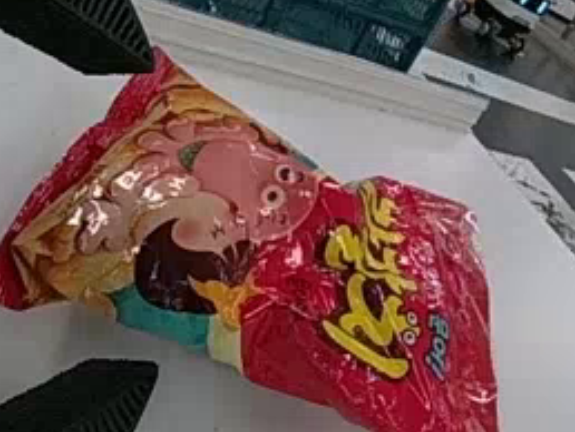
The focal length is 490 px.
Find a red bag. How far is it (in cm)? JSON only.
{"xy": [308, 277], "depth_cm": 19.7}
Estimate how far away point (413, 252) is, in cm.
23.8
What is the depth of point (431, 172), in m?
0.466
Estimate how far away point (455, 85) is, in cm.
344.0
